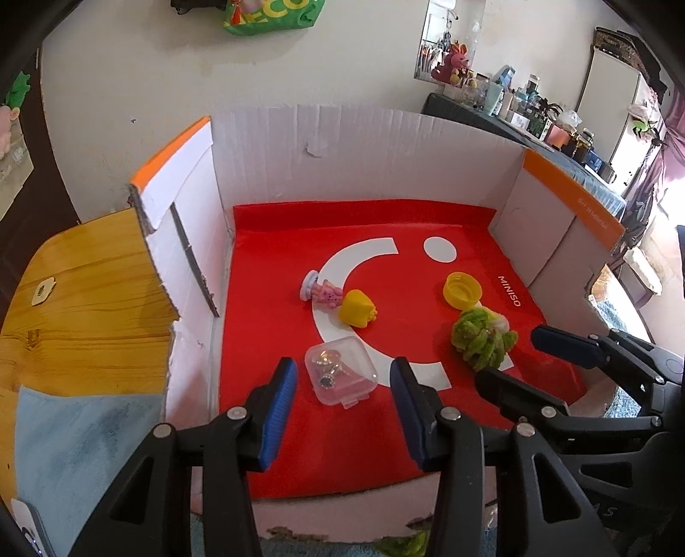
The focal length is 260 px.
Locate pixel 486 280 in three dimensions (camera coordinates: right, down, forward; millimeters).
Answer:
(126, -15, 207)

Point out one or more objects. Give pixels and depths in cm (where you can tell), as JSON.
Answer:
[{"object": "red mat", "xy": [300, 446], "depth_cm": 11.8}, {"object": "white cardboard box", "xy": [360, 154], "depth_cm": 18.3}, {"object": "yellow toy", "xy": [358, 309], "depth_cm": 15.9}, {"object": "small clear plastic case", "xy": [341, 376]}, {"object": "yellow cap", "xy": [463, 290], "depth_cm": 18.6}, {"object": "fuzzy green lettuce toy", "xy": [482, 341], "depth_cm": 13.8}]

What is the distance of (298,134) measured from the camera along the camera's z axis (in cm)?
16.1

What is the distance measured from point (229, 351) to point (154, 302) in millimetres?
90

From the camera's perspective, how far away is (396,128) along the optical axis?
0.555 feet

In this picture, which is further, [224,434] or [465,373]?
[465,373]

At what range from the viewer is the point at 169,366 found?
3.65 inches

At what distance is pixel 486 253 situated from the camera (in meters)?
0.228

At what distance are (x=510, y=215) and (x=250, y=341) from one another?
0.871ft

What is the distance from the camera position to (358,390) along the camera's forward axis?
0.134 m

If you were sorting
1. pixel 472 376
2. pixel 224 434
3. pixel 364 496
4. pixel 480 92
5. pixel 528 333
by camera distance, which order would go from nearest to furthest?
pixel 224 434 → pixel 364 496 → pixel 472 376 → pixel 528 333 → pixel 480 92

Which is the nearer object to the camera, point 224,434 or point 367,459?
point 224,434

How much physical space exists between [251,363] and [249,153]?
0.146m

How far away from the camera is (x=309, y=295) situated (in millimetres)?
168

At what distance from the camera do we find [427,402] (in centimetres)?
8.4

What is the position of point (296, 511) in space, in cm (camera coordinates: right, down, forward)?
(-2.2, 9.9, 9.0)

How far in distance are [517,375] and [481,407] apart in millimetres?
41

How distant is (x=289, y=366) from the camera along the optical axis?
0.110 metres
